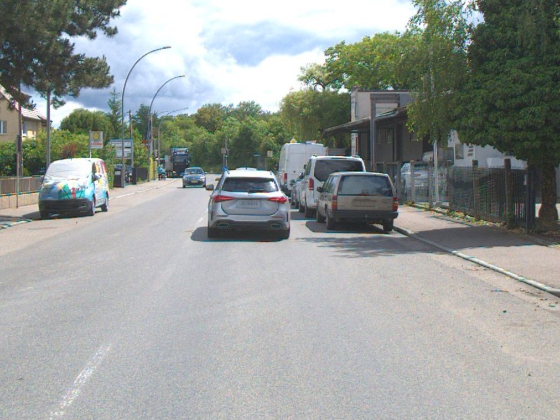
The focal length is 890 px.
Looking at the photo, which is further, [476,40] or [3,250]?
[476,40]

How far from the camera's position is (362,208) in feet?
72.7

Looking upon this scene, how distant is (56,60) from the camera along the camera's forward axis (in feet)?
89.1

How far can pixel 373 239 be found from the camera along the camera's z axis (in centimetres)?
1999

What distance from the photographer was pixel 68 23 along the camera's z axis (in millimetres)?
25208

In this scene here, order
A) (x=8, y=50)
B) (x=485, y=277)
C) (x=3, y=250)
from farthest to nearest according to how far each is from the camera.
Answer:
(x=8, y=50)
(x=3, y=250)
(x=485, y=277)

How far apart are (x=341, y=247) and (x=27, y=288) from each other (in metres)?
7.64

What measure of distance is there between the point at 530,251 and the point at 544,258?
43.1 inches

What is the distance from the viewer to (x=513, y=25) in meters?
19.7

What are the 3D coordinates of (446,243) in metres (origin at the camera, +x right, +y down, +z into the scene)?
(3.45, 0.66, 18.70)

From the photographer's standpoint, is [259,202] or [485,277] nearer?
[485,277]

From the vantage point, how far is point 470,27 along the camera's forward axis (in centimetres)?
2072

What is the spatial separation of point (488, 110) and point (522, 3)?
2.56 meters

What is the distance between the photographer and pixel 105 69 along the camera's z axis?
93.7ft

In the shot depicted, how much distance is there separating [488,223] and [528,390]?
16.7 metres

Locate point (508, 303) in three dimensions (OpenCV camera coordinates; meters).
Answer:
(2.66, 1.03, 10.54)

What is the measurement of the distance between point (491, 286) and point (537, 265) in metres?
2.56

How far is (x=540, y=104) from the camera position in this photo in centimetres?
1890

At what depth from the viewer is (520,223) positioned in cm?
2101

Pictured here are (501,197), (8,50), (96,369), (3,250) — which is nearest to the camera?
(96,369)

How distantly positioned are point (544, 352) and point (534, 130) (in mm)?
12428

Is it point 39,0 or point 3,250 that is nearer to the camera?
point 3,250

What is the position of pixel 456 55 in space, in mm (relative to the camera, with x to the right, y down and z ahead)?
(4018, -3341, 20250)
